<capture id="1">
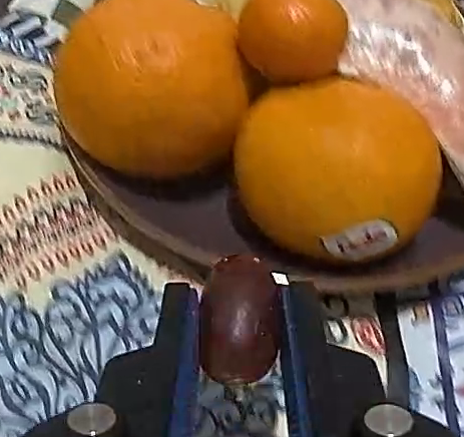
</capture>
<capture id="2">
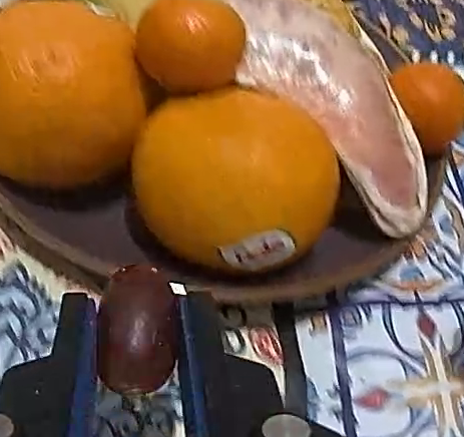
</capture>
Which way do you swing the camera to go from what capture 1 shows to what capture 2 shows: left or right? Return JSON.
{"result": "right"}

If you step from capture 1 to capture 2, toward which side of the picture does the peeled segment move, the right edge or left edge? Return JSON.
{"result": "left edge"}

